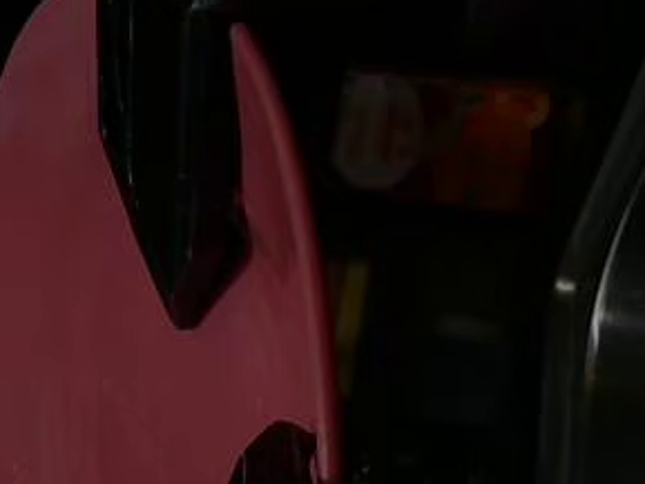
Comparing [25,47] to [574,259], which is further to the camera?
[574,259]

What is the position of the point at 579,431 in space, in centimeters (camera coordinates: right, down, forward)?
(14.3, 10.6, 50.9)

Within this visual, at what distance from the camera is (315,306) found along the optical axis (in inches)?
3.90

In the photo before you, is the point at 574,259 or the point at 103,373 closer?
the point at 103,373

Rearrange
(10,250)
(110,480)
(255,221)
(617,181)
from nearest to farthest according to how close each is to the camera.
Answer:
(255,221)
(110,480)
(10,250)
(617,181)

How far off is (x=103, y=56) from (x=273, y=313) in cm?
7.7

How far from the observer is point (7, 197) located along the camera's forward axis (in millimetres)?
223

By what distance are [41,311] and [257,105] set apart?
12.1cm

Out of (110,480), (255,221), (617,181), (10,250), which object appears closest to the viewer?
(255,221)

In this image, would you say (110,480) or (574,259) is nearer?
(110,480)

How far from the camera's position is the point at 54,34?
19.4cm

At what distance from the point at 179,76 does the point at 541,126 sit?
52.1 cm

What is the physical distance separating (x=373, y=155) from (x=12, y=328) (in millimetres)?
435

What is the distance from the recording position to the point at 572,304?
0.52 m

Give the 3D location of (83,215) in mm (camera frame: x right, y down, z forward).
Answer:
(-50, -6, 189)

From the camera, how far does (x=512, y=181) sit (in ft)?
2.04

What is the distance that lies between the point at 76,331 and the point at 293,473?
0.12 metres

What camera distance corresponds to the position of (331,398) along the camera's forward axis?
0.308 ft

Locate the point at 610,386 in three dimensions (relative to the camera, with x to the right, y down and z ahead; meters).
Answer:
(0.159, 0.081, 0.509)

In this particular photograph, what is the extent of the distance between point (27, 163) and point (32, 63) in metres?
0.02

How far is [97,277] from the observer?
186 millimetres

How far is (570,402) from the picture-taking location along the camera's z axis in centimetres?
51.6

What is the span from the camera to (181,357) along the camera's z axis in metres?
0.15
